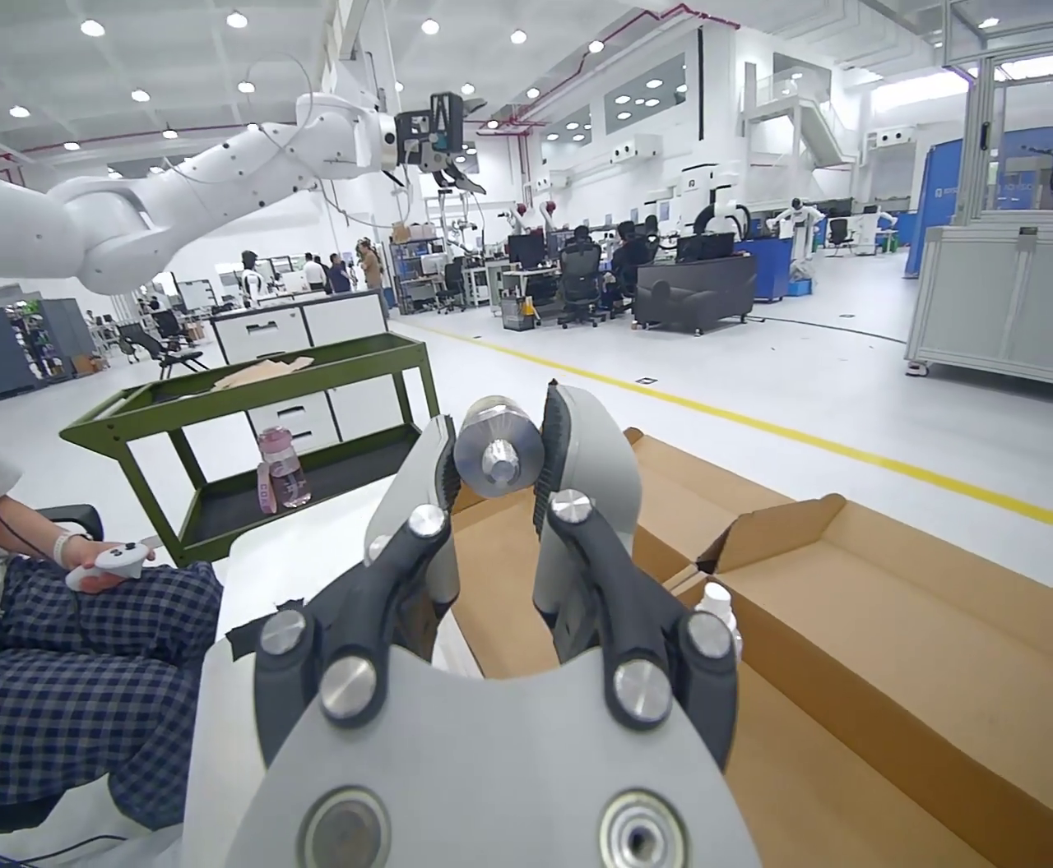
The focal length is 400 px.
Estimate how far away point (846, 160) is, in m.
5.55
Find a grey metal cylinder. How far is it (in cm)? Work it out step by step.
Location: (498, 453)
Endpoints: (454, 459), (538, 431)
Apparent size = sqrt((538 - 454)^2 + (459 - 431)^2) = 89 px
Real size: about 2.6 cm
Depth = focal length * real size / apparent size = 400 * 2.6 / 89 = 11.7 cm
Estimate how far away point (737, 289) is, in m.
3.67
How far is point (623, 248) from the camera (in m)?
4.27
